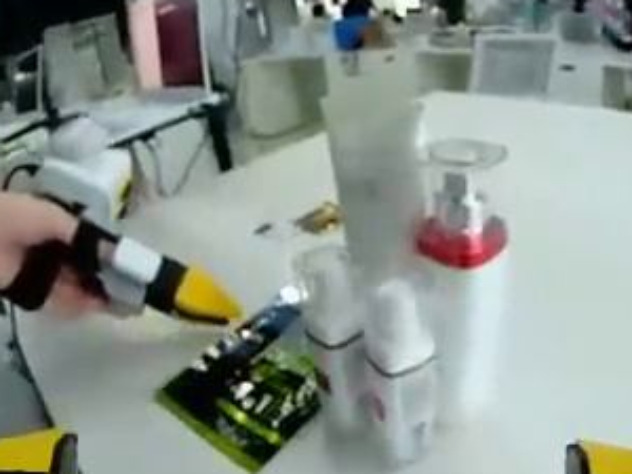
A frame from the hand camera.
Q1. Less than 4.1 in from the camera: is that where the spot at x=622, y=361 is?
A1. no

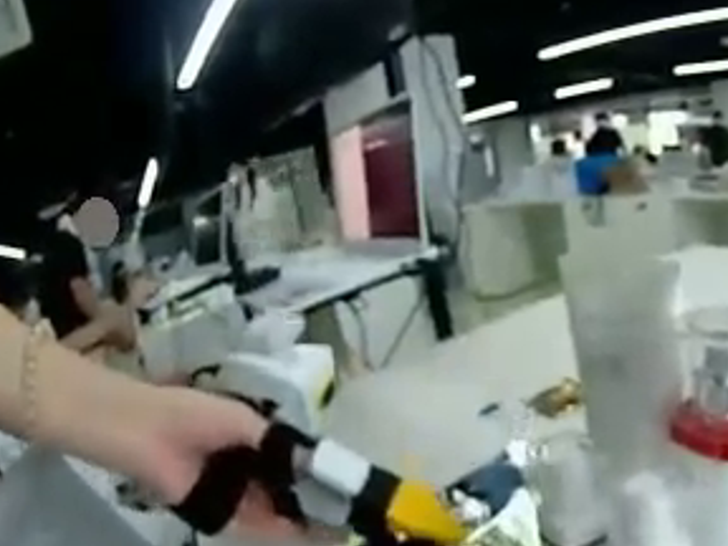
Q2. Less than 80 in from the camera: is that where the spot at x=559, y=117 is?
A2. no

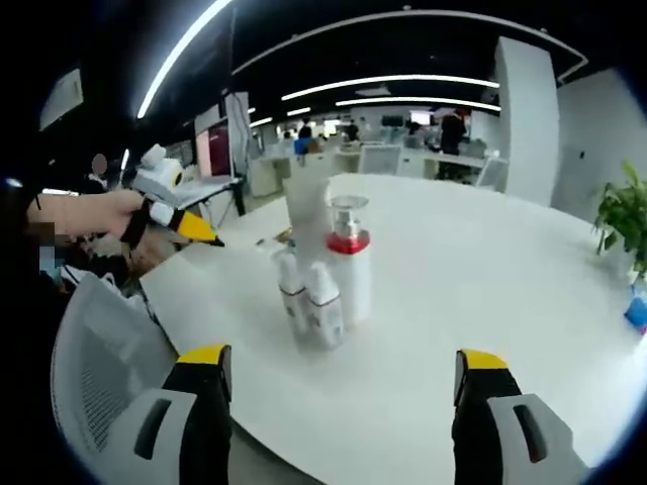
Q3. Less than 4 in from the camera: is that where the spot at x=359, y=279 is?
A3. no

